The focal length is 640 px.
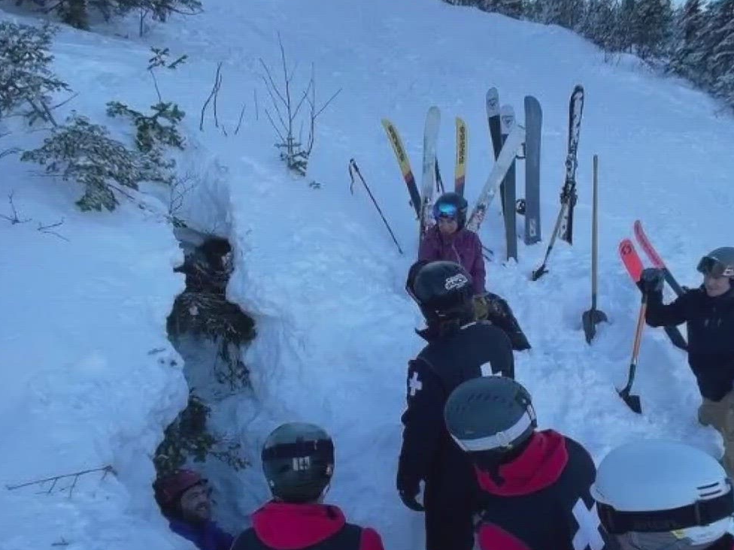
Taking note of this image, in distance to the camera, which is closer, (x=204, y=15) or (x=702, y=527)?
(x=702, y=527)

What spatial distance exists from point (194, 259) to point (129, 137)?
1421 mm

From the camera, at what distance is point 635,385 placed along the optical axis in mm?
5348

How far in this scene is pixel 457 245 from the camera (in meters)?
6.06

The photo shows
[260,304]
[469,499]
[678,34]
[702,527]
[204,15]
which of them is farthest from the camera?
[678,34]

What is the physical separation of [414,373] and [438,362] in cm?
16

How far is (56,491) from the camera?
10.8ft

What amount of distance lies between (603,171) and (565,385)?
18.7 ft

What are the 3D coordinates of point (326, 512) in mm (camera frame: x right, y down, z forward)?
(-172, 1047, 2760)

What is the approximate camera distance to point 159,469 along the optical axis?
4501mm

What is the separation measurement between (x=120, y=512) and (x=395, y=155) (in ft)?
20.5

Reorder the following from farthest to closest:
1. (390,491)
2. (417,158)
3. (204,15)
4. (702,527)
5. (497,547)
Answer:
(204,15) → (417,158) → (390,491) → (497,547) → (702,527)

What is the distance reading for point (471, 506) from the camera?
3488 millimetres

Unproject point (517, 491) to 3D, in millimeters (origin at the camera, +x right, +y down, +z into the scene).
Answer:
(598, 862, 2433)

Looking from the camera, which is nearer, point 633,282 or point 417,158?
point 633,282

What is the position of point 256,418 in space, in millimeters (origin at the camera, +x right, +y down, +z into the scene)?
(-888, 1188, 5230)

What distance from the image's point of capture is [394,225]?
7553 millimetres

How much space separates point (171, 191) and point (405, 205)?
2843mm

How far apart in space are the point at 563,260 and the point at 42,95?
17.4 feet

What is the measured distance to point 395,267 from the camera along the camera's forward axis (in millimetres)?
6674

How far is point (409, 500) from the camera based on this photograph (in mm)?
3715

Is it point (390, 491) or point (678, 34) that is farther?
point (678, 34)

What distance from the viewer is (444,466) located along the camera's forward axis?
3566 mm
